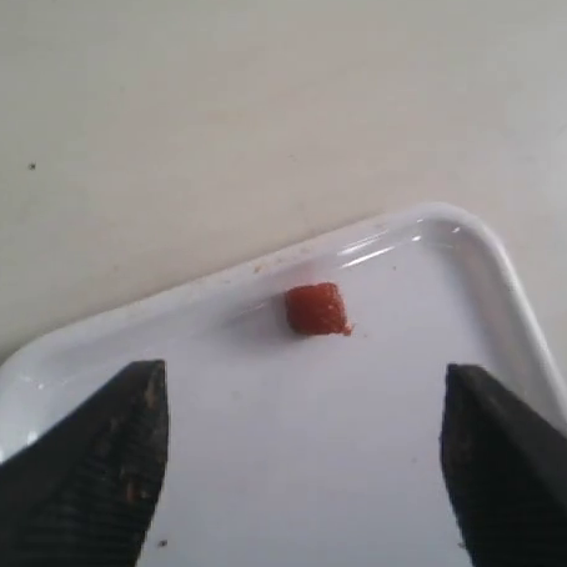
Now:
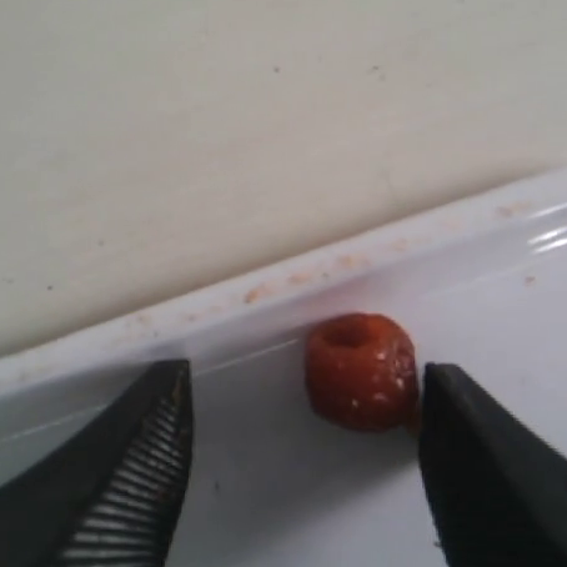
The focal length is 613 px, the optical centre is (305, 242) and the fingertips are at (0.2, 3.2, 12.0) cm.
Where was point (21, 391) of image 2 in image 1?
[130, 325]
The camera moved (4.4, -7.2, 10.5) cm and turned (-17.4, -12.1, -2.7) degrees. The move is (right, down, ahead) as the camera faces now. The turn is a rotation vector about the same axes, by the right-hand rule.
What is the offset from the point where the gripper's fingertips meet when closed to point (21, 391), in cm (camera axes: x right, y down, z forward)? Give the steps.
Same point in image 1: (130, 325)
Lens distortion: small
Without the rotation = (130, 325) rotated by (17.4, 12.1, 2.7) degrees = (265, 132)
Disparity in y = 132 - 391 = -259 px
Pixels from centre = 132 - 242 = -110 px
Depth = (focal length * move down - pixels from centre * move ahead) / disparity = (613 * (-7.2) - (-110) * 10.5) / (-259) = (-4413.6 - (-1155)) / (-259) = -3258.6 / (-259) = 12.6 cm
Right of the camera = (x - centre x) * depth / focal length = (21 - 305) * 12.6 / 613 = -5.8 cm
Down from the camera = (y - centre y) * depth / focal length = (391 - 242) * 12.6 / 613 = 3.1 cm
Offset = (right, down, depth) - fingertips = (-5.8, 3.1, 12.6) - (0.2, 3.2, 12.0) = (-6.0, -0.1, 0.6) cm
Would closing now pinch that exact spot? no
